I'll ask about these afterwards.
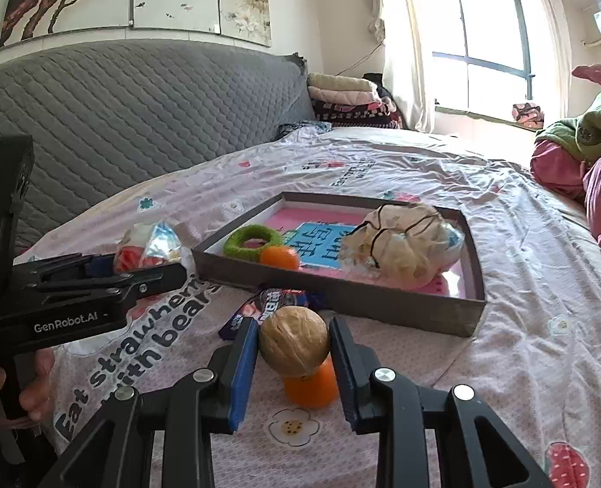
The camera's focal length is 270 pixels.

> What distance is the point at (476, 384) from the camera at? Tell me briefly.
Roughly 140 millimeters from the viewpoint.
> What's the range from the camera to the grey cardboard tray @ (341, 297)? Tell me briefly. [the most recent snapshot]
222 millimeters.
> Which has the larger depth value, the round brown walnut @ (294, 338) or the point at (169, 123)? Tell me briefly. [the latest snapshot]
My answer is the point at (169, 123).
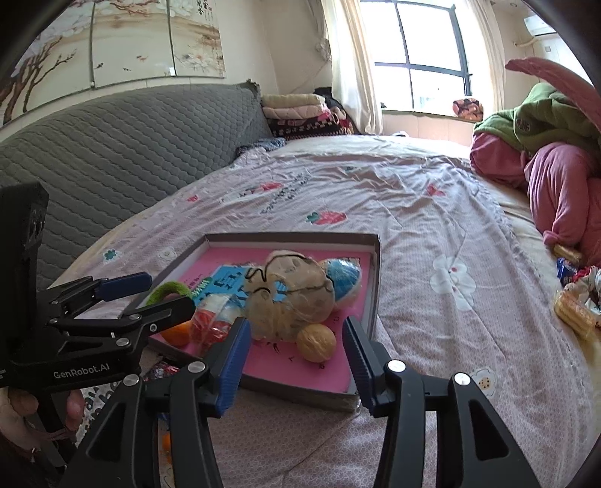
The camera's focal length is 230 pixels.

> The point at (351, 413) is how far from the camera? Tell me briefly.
It's 150 millimeters away.
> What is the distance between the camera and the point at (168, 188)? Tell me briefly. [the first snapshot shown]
Its depth is about 603 millimeters.
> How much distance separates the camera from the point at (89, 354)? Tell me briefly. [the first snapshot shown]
Somewhere near 180 millimeters.
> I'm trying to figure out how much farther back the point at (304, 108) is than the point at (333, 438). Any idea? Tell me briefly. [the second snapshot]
By about 1421 millimeters.
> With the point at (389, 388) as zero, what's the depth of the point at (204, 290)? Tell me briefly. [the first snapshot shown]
Just about 202 millimeters.
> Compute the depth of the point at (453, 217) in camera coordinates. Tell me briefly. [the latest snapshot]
Somewhere near 362 millimeters.
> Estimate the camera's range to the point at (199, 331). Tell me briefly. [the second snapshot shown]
It's 184 millimeters away.
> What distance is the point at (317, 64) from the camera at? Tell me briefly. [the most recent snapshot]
Roughly 1904 millimeters.
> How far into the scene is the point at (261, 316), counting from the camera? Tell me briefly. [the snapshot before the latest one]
199 millimeters from the camera.
